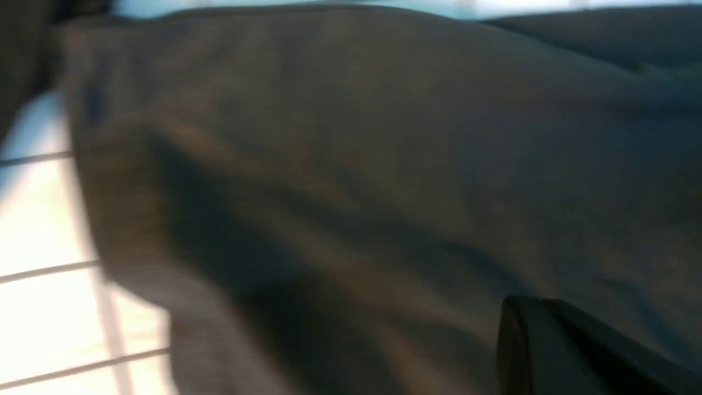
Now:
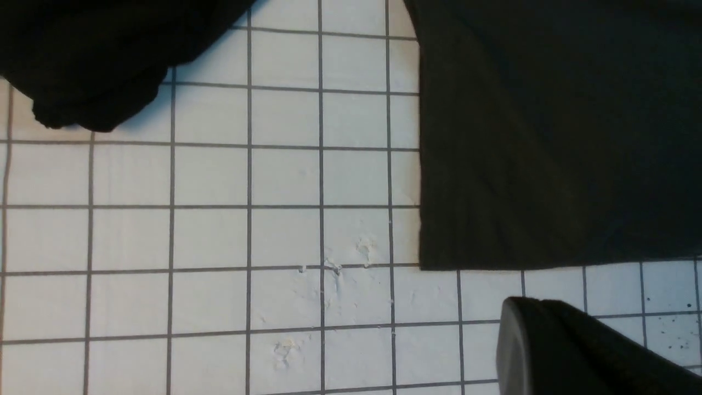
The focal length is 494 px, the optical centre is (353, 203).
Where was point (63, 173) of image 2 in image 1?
out of view
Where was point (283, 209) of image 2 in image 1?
out of view
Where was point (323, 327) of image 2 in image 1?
out of view
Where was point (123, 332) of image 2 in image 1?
out of view
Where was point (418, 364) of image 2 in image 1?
out of view
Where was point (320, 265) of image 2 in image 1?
out of view
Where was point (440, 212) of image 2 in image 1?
out of view
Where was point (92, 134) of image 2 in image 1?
out of view
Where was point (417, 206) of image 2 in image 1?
out of view
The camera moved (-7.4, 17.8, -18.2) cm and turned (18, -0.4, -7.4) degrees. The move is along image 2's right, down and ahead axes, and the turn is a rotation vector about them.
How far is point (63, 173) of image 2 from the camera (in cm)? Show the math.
Same point in image 1: out of view, so can't triangulate
Depth by eye ~ 30.6 cm
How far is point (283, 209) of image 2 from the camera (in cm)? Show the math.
Same point in image 1: out of view, so can't triangulate
Depth by eye ~ 32.7 cm
